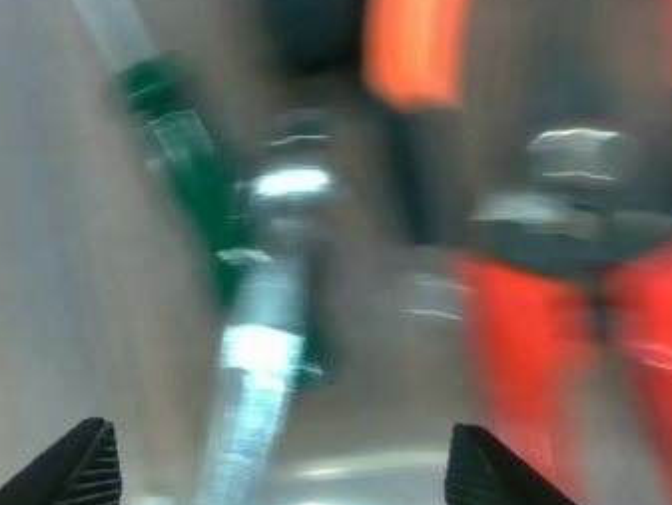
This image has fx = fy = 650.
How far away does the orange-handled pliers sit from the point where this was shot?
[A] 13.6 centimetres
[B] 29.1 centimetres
[A]
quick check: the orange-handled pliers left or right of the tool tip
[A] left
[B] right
[B]
